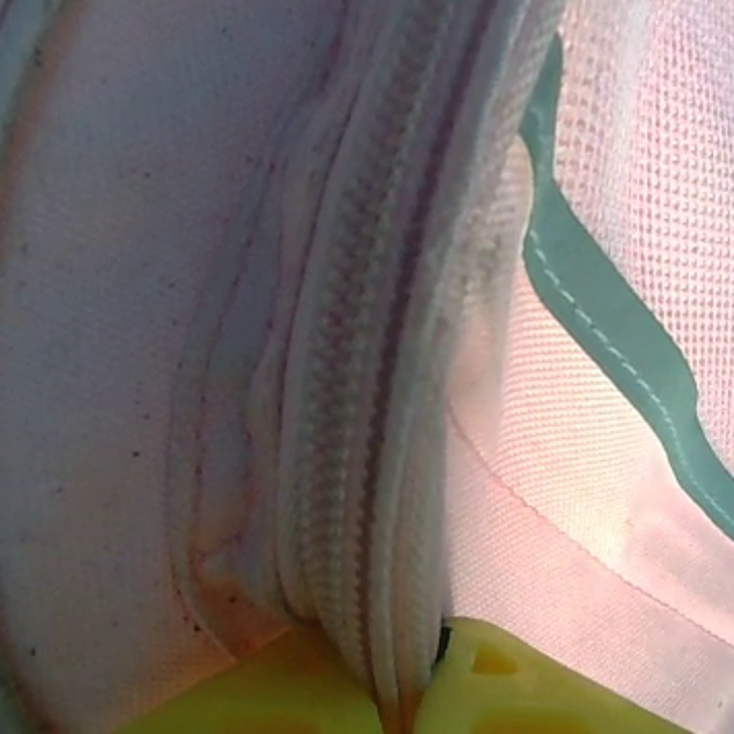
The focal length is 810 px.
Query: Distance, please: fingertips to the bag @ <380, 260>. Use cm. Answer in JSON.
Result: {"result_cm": 5}
